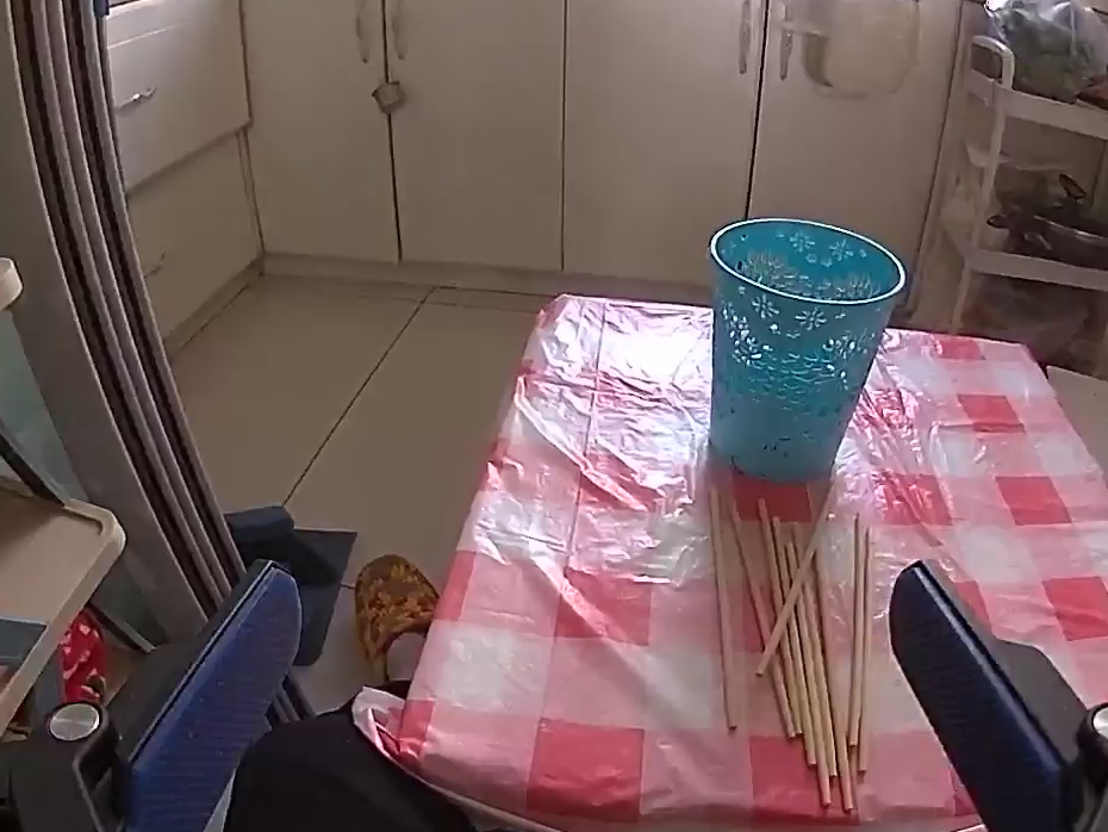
Q: Viewing this photo the right way up, on which side of the white trolley does the patterned slipper appear: right or left? Answer in JSON.
A: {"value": "left"}
Q: If a line-scan sensor read this frame column by column starting from the right edge, which would it capture first, the upright teal perforated holder cup or the patterned slipper? Answer in JSON.
A: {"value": "the upright teal perforated holder cup"}
Q: A curtain drawn across the picture starting from the right side would cover which first, the white trolley or the upright teal perforated holder cup? Answer in JSON.
A: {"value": "the white trolley"}
Q: Picture a shutter sliding down over the image from the top. Which gets covered first: the patterned slipper or the white trolley? Answer in JSON.
A: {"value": "the white trolley"}
Q: In a nearest-first ordering of the upright teal perforated holder cup and the white trolley by distance from the camera, would placing the white trolley first be wrong or correct? Answer in JSON.
A: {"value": "wrong"}
Q: When painting this scene from back to front, would the patterned slipper be painted after the upright teal perforated holder cup? Answer in JSON.
A: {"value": "no"}
